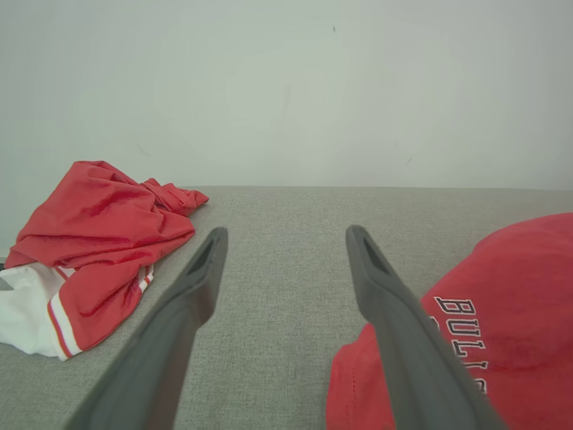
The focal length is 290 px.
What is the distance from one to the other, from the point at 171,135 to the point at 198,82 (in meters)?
0.127

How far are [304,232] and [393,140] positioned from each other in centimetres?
39.8

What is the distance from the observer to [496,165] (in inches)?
25.61

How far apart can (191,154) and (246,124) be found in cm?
14.0

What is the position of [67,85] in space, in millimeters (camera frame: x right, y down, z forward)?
(-453, -268, 582)

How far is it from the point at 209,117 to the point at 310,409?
0.572 m

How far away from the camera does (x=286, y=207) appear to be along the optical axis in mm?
408

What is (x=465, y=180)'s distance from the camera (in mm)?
667

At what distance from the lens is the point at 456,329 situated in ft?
0.608

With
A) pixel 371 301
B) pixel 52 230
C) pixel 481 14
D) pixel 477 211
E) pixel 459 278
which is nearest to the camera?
pixel 371 301

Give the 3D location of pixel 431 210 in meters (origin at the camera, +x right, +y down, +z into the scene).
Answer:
(0.201, -0.006, 0.398)

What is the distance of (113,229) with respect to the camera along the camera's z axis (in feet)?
0.913

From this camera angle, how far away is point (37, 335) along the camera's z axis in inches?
8.47

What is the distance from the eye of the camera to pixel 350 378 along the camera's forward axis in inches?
7.11

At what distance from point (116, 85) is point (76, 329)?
1.784ft

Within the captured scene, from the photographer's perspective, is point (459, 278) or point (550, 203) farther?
point (550, 203)

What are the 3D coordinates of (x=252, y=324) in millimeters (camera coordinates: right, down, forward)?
(-28, 91, 232)

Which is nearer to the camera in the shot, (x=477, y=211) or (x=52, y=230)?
(x=52, y=230)

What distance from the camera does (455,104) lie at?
597mm

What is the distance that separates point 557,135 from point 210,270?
84.2 cm

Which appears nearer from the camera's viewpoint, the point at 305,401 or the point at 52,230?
the point at 305,401

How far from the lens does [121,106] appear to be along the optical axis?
601mm

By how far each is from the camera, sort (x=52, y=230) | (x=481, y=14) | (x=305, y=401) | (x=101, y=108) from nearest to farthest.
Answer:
(x=305, y=401), (x=52, y=230), (x=481, y=14), (x=101, y=108)
